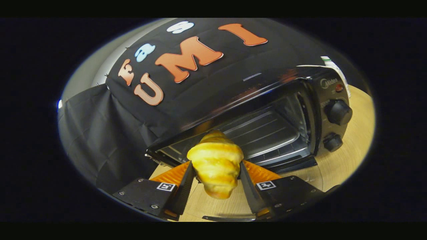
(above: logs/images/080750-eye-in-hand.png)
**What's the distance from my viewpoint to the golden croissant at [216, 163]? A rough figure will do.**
approximately 0.10 m

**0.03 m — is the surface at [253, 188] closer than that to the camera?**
no

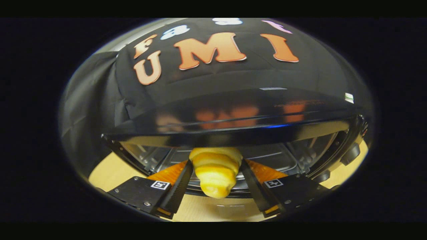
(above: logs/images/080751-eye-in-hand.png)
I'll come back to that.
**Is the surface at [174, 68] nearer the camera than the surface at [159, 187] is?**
no

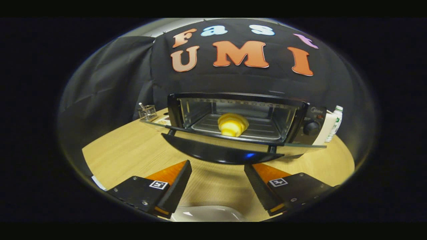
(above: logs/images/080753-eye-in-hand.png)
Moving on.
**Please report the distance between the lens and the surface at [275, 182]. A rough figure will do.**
approximately 0.06 m

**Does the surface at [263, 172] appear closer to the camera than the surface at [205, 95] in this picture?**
yes

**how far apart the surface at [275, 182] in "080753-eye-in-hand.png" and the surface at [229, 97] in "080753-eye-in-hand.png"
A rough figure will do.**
approximately 0.16 m

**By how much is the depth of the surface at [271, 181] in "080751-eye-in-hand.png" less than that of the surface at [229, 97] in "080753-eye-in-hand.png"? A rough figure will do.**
0.10 m

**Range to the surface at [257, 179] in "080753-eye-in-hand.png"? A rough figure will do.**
approximately 0.08 m

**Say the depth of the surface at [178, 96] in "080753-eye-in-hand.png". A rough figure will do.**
approximately 0.20 m

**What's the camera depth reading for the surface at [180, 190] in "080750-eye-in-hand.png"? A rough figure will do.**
approximately 0.06 m

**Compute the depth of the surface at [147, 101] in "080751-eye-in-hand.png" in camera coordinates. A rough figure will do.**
approximately 0.48 m

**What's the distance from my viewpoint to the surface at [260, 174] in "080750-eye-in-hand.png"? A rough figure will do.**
approximately 0.08 m

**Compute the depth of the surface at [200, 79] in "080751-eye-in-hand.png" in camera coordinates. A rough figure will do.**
approximately 0.45 m

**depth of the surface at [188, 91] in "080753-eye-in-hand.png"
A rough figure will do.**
approximately 0.64 m

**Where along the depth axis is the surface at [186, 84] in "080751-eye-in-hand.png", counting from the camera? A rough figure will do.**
approximately 0.47 m

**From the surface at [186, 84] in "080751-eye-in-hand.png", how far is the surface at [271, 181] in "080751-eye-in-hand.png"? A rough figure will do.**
approximately 0.56 m

